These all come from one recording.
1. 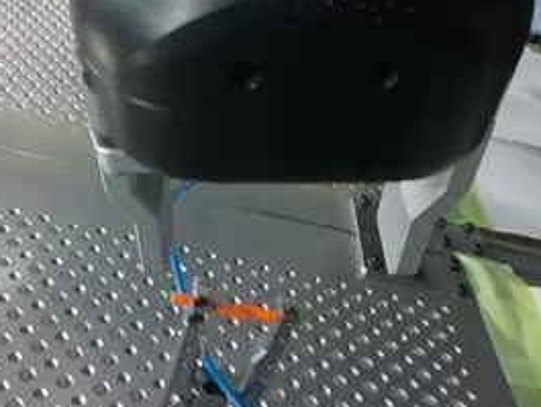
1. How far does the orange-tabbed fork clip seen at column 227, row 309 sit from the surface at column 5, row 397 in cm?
19.2 cm
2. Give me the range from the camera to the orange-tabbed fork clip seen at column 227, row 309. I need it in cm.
18.0 cm
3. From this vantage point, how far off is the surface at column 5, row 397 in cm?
30.9 cm
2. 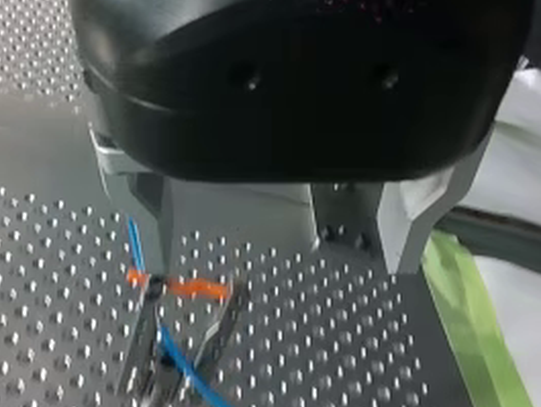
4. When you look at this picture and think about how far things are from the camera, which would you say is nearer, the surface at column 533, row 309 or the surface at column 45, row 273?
the surface at column 45, row 273
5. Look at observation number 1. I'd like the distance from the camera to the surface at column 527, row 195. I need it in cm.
65.9 cm
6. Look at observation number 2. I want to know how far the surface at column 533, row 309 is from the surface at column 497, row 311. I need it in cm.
4.0 cm
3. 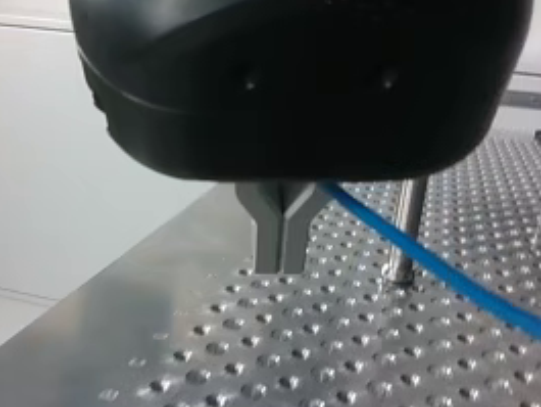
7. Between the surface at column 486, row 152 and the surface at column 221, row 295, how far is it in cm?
41.9 cm
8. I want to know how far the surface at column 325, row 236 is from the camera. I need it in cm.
35.7 cm
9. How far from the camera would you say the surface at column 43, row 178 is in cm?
146.5 cm
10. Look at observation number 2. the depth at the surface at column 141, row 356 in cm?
20.7 cm
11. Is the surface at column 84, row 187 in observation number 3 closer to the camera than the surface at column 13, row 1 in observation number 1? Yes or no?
no
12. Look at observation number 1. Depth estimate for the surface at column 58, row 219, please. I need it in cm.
42.7 cm
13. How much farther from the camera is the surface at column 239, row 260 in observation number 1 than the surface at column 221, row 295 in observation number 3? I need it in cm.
17.8 cm
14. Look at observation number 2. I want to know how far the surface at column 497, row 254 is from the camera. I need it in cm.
57.3 cm
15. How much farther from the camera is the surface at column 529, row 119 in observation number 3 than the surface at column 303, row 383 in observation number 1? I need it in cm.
77.3 cm
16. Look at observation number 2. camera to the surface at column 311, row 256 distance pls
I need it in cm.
47.9 cm
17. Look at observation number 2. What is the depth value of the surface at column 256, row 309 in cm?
41.7 cm
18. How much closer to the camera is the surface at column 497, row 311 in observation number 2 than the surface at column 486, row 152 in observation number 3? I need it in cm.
11.3 cm
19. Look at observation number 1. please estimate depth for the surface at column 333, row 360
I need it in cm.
39.7 cm
